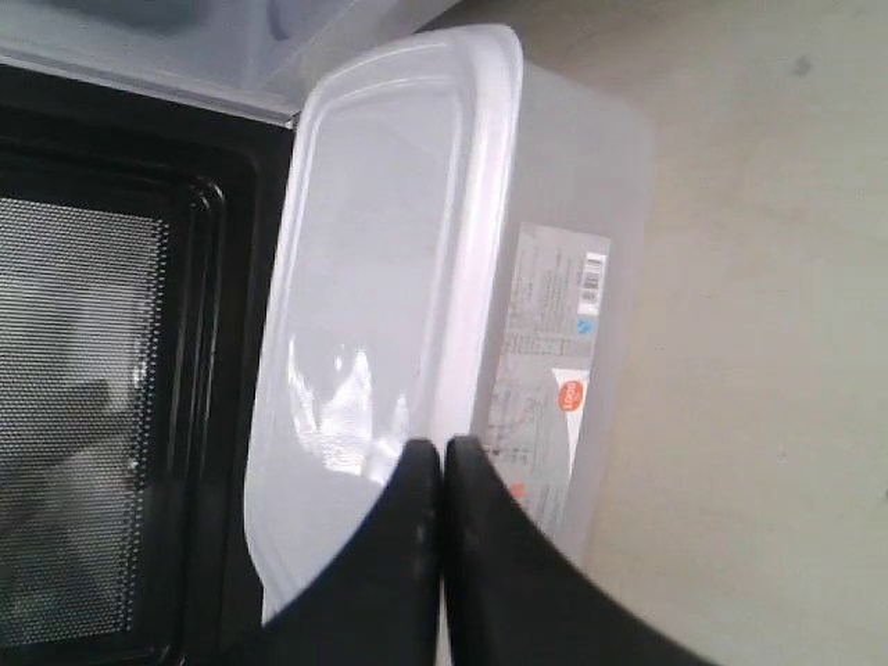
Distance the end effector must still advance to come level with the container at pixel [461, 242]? 2.1 inches
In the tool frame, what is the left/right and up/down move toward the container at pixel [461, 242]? right 0.2 inches / up 1.2 inches
